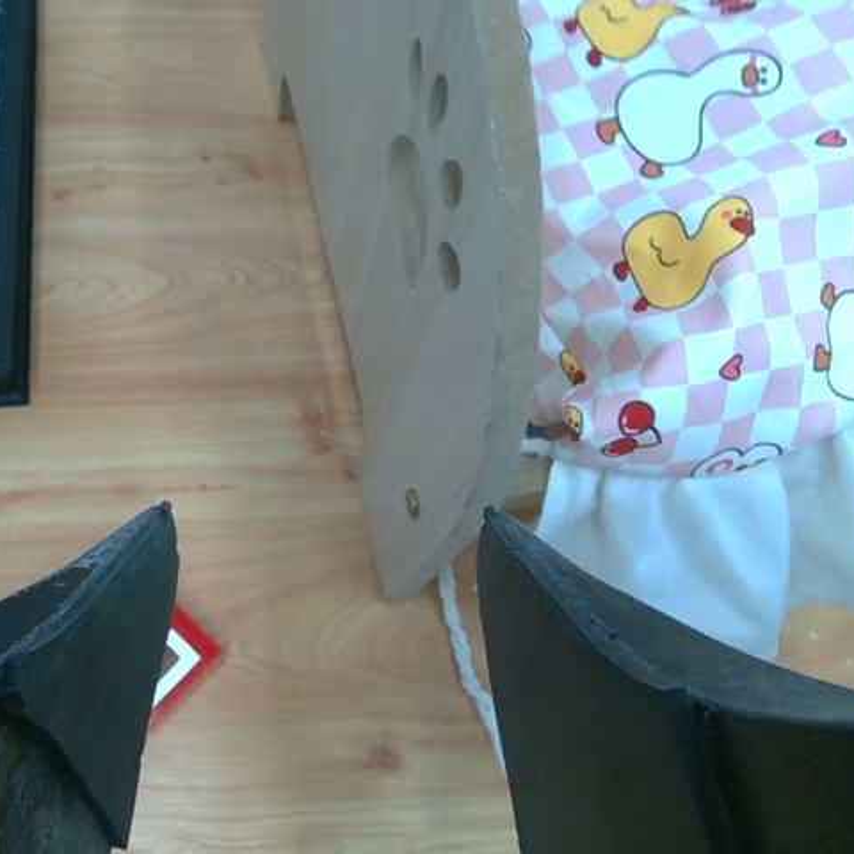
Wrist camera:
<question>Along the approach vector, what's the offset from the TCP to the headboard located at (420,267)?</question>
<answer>roughly 12.4cm</answer>
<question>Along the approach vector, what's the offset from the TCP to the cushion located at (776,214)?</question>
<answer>roughly 13.9cm</answer>
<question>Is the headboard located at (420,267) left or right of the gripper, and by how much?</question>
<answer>right 3.0cm</answer>
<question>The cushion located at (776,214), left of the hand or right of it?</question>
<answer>right</answer>
